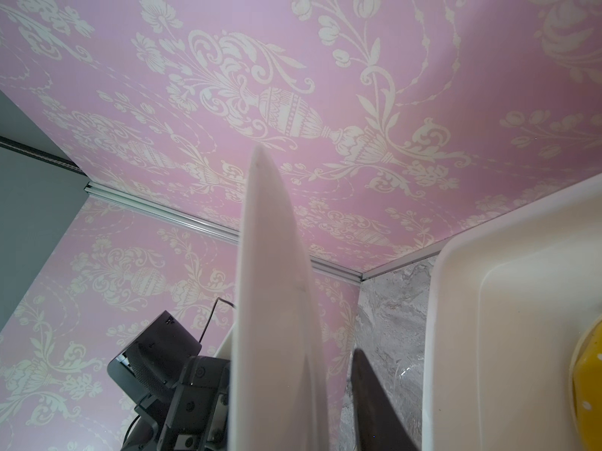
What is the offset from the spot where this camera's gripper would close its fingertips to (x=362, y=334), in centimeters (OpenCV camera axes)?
(18.5, 26.2, 66.9)

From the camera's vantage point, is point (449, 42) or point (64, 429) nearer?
point (449, 42)

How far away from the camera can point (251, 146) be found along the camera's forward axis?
0.460 meters

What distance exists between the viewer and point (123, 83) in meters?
0.415

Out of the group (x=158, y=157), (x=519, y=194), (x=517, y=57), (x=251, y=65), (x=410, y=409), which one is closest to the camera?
(x=517, y=57)

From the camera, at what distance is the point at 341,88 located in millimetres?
305

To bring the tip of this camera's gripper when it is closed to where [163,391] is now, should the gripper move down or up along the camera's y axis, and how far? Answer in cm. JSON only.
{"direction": "down", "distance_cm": 10.5}

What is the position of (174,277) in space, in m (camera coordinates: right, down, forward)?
(-0.399, 0.154, 0.842)

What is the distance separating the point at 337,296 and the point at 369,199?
0.526 m

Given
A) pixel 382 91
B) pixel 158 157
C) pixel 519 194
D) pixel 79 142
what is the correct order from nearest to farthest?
1. pixel 382 91
2. pixel 519 194
3. pixel 158 157
4. pixel 79 142

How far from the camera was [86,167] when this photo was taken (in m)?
0.768

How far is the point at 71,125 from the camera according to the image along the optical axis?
22.74 inches

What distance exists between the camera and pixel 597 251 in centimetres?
18.6

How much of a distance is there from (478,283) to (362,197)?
0.278 m

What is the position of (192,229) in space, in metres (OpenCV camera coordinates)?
(-0.366, 0.011, 0.897)

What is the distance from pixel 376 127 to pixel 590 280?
10.58 inches

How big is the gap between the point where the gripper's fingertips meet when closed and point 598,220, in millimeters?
218

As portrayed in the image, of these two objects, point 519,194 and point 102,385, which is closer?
point 519,194

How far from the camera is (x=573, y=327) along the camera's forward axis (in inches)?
9.81

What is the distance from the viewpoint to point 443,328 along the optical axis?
0.797ft

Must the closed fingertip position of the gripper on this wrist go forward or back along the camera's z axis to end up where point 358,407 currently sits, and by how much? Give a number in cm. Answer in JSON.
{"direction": "back", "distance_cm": 2.5}

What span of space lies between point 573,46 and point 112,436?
109.4 cm

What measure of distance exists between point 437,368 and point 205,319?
0.744 metres

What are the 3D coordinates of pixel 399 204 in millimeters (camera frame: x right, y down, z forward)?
(195, -39, 486)

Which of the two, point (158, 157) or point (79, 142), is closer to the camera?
point (158, 157)

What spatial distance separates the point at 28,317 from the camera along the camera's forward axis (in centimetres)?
74.3

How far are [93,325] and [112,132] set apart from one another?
525 mm
